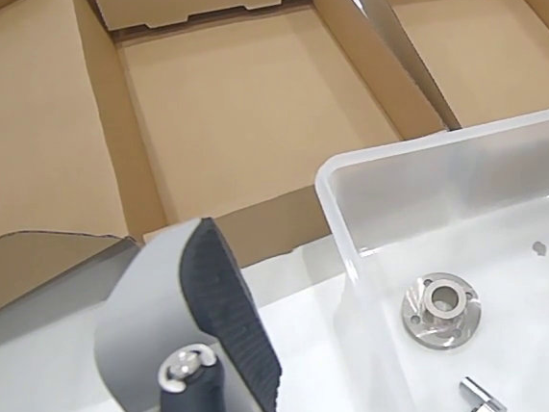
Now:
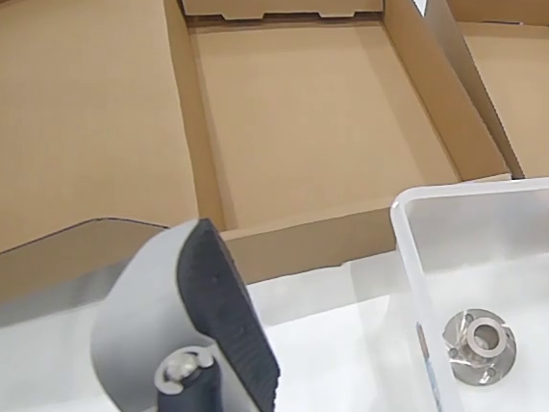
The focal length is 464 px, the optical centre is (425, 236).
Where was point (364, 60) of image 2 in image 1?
[297, 44]
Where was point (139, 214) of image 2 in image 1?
[60, 225]
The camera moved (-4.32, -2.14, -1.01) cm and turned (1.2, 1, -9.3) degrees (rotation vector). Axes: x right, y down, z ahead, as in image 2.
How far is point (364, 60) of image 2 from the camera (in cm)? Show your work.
In image 1: (297, 44)
Lens distortion: small
Corrected for the turn = (297, 44) rotated by (-1.2, -1, 9.3) degrees = (321, 36)
Parallax in x = 321 - 364 = -43 px
Pixels from centre = 321 - 425 = -104 px
Depth = (focal length * move right - pixels from centre * move ahead) / parallax = (464 * (-4.32) - (-104) * (-1.01)) / (-43) = (-2004.48 - 105.04) / (-43) = -2109.52 / (-43) = 49.1 cm
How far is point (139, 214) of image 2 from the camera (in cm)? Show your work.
In image 1: (60, 225)
Lens distortion: too large to triangulate
Depth ~ 28.0 cm
